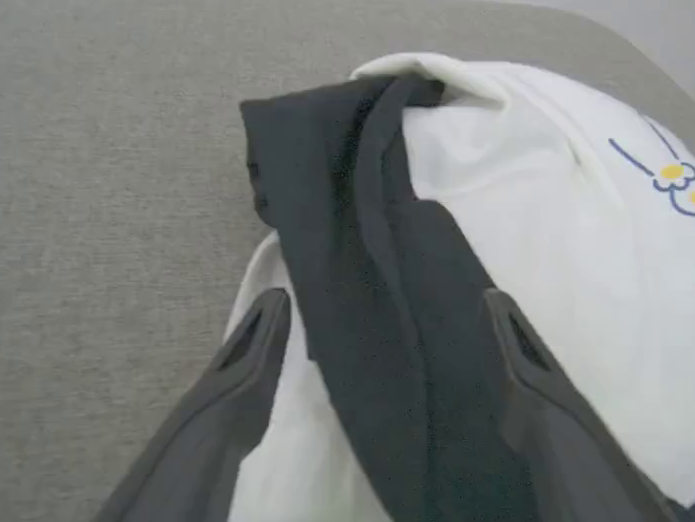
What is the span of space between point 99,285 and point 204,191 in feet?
0.179

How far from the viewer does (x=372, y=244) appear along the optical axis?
0.162m

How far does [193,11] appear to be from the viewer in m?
0.317

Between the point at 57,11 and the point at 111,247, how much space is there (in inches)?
7.93

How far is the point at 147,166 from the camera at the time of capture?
210mm

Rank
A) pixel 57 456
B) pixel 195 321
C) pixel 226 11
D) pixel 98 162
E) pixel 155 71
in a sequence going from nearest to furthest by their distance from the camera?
pixel 57 456 → pixel 195 321 → pixel 98 162 → pixel 155 71 → pixel 226 11

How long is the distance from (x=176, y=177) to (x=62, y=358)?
0.275ft

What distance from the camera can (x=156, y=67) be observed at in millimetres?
262

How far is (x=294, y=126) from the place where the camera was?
6.87 inches

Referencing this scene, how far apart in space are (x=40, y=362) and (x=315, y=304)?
0.082m

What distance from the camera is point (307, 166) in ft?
0.563

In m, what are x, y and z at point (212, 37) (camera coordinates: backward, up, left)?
(-0.293, 0.133, 0.080)

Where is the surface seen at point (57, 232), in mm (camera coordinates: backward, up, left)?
(-183, 10, 103)

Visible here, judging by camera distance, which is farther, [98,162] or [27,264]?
[98,162]

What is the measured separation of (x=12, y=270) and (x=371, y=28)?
10.27 inches

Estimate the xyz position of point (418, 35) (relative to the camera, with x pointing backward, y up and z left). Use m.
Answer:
(-0.336, 0.158, -0.050)

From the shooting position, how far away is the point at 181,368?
0.157 metres

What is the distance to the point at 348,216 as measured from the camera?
0.564 feet

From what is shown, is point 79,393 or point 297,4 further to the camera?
point 297,4

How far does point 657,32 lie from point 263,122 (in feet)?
2.238

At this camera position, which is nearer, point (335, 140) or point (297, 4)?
point (335, 140)

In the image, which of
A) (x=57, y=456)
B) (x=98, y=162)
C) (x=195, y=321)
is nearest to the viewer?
(x=57, y=456)

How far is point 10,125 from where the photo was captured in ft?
0.713
